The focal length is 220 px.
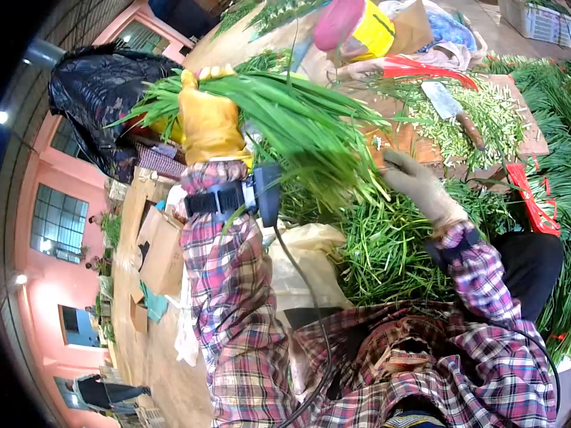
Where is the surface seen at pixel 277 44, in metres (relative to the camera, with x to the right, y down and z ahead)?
(-0.158, -1.809, 1.837)

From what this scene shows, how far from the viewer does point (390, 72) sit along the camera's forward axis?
59.5 cm

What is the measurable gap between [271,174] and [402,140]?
0.473 metres

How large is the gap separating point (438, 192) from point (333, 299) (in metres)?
0.324

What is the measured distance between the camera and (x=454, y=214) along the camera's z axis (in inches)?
9.33

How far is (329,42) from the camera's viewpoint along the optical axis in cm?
62.5

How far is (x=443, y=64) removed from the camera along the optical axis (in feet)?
1.484

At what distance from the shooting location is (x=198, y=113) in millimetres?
199

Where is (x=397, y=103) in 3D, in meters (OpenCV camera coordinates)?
(0.334, -0.348, 0.552)

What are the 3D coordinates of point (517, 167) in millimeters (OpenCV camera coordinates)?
(593, -129, 316)

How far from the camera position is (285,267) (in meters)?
0.496

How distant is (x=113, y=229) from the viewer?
3.917 meters

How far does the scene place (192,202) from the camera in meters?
0.209

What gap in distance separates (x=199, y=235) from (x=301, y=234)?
16.54 inches

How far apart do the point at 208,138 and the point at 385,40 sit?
843 mm

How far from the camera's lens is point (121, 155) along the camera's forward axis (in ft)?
2.209

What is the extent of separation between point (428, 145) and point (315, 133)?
409mm

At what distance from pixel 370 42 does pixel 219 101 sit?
735mm
